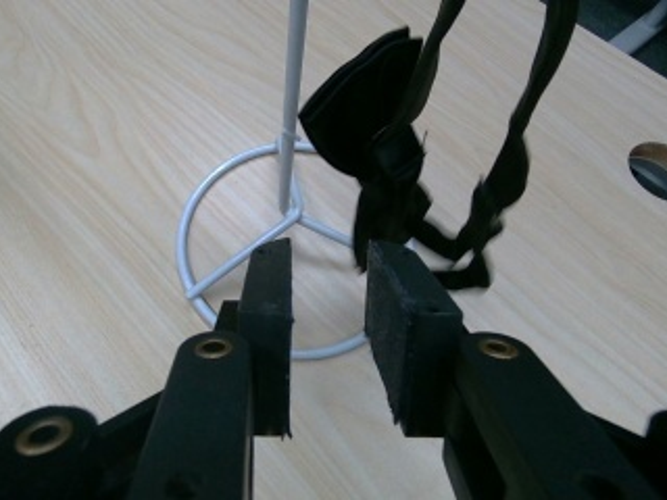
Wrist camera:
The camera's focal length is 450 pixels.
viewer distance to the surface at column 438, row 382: 7.8 centimetres
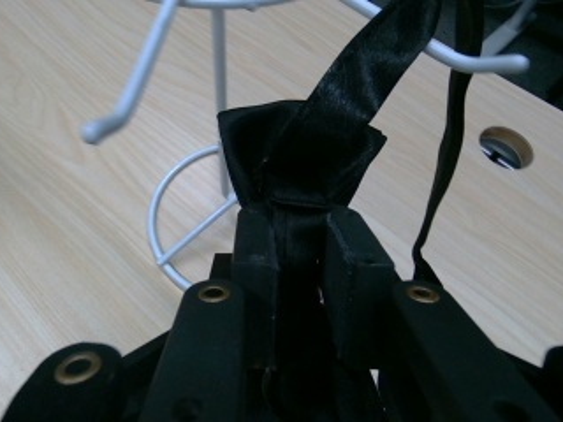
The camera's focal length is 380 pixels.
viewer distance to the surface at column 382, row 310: 7.7 centimetres
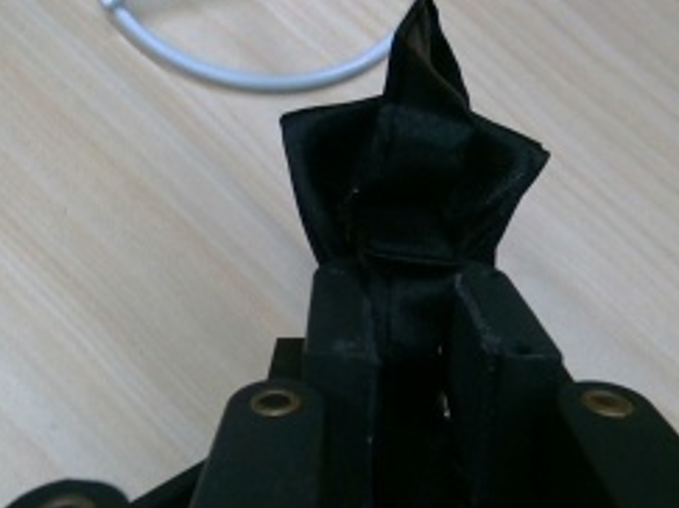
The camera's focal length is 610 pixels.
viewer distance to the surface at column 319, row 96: 22.7 centimetres
